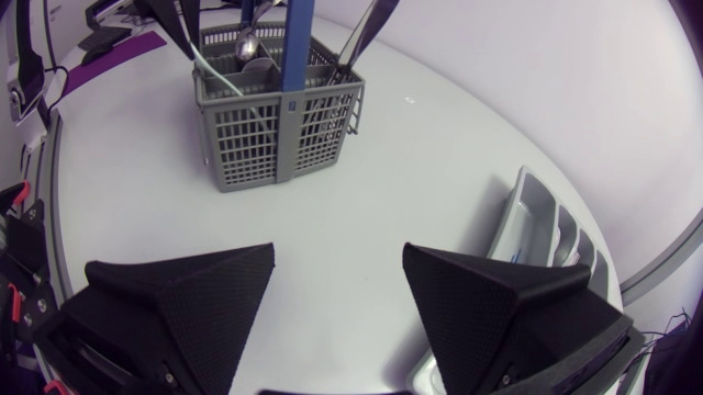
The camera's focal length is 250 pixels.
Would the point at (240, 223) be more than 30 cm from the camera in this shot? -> No
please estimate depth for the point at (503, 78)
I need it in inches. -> About 21 in from the camera.
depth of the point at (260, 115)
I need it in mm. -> Close to 198 mm.
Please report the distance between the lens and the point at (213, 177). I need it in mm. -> Looks like 260 mm.
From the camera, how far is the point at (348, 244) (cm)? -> I'd estimate 25 cm.
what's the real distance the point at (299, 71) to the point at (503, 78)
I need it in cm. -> Around 63 cm, point to point.
